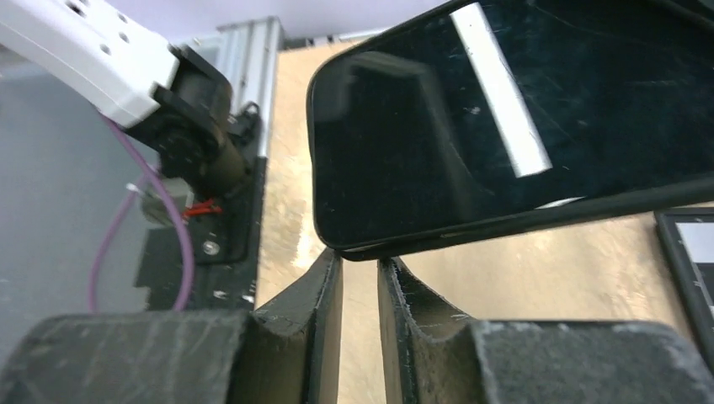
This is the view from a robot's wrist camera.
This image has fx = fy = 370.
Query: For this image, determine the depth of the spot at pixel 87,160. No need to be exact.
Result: roughly 469 mm
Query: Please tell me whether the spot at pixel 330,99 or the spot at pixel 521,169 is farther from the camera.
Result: the spot at pixel 330,99
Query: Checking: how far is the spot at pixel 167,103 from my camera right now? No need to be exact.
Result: roughly 275 mm
